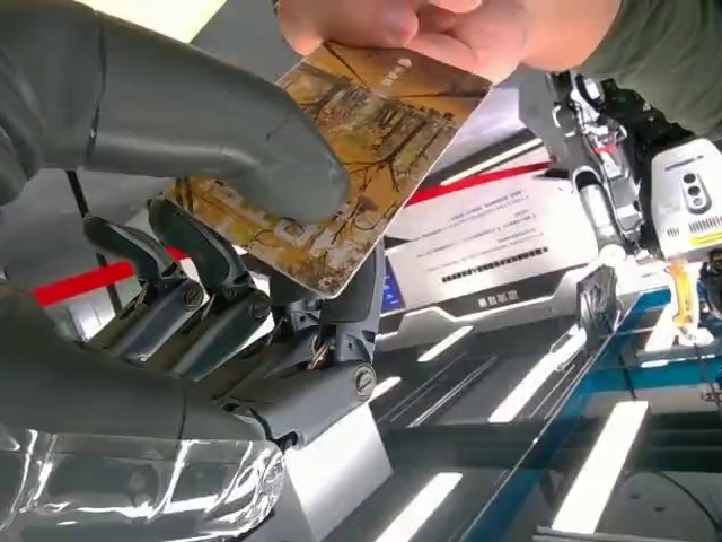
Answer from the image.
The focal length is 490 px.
Need the camera-distance difference: pixel (494, 343) minus pixel (327, 464).
Subtracting the depth of pixel (327, 464) from that of pixel (494, 343) gives 396 cm.
farther from camera: pixel (490, 158) or pixel (463, 332)?
Between pixel (490, 158) and pixel (463, 332), the one lying at greater depth is pixel (463, 332).
From the camera's viewpoint, is pixel (681, 272) closer in than pixel (556, 248)? Answer yes or no.
yes
I need the actual distance from pixel (327, 464) to pixel (536, 351), not the on-screen one.
The distance separating pixel (327, 464) and pixel (536, 351) is roughly 419 cm.
What's the distance to pixel (536, 351) from the camera position?
Looking through the camera, pixel (536, 351) is about 685 cm away.
